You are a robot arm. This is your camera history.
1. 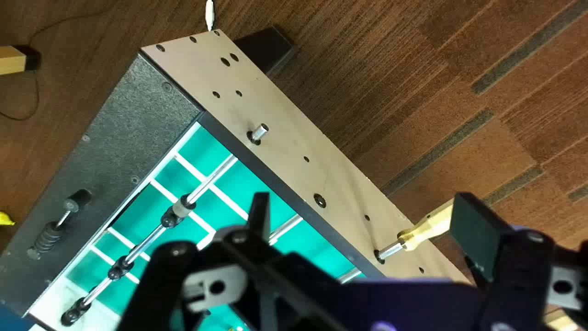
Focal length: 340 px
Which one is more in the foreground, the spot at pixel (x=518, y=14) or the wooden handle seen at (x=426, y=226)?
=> the wooden handle seen at (x=426, y=226)
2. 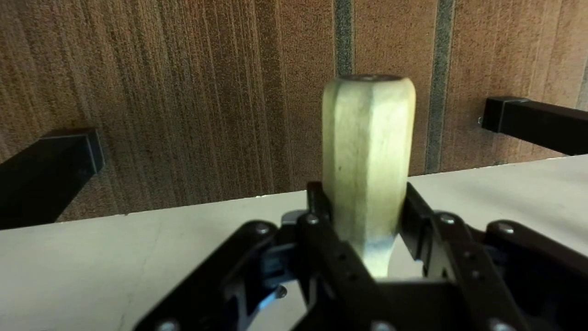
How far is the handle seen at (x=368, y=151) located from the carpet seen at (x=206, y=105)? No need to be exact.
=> 85 cm
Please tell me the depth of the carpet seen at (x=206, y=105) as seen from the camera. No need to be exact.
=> 92 cm
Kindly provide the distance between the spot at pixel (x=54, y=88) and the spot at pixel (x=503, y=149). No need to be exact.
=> 141 cm
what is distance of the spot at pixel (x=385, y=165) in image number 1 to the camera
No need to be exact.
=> 139 cm
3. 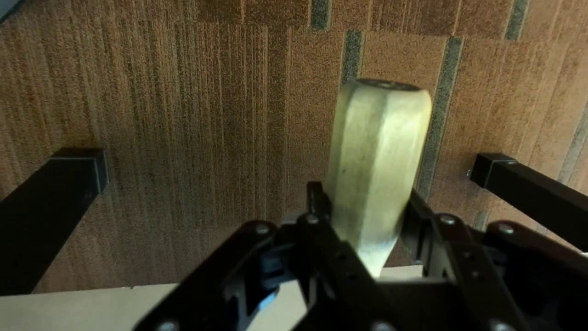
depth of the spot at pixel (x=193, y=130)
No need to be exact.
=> 95 cm
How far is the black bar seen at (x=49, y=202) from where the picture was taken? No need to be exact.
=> 68 cm
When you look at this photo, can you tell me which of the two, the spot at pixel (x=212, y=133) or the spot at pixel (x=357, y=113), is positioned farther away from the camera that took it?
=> the spot at pixel (x=212, y=133)
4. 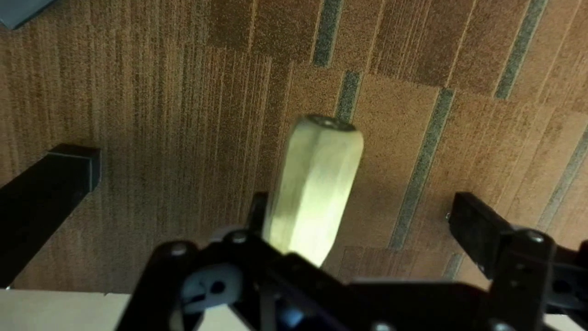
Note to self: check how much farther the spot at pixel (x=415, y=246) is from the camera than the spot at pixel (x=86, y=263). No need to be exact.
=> 20 cm
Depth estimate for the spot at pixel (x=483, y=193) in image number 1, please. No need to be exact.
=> 138 cm
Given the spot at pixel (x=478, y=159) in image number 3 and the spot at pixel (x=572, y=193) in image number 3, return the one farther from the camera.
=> the spot at pixel (x=478, y=159) in image number 3
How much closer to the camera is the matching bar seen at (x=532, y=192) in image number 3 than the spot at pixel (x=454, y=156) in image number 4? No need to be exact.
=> 16 cm
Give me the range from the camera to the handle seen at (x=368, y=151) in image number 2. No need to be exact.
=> 13 cm
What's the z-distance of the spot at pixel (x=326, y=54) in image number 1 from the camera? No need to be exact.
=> 124 cm
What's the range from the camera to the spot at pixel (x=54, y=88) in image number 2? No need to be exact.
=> 82 cm
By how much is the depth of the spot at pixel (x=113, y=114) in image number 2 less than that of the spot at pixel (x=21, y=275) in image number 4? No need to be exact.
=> 22 cm
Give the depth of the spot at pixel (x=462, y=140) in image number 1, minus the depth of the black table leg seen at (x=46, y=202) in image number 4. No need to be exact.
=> 58 cm
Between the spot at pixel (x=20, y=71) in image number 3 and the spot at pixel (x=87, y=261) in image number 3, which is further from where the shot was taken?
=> the spot at pixel (x=87, y=261) in image number 3
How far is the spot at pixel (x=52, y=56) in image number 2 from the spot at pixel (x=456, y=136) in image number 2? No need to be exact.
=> 119 cm
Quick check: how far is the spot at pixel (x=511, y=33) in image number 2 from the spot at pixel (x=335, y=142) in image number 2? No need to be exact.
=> 122 cm
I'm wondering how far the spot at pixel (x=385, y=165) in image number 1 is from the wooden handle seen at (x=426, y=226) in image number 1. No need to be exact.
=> 90 cm
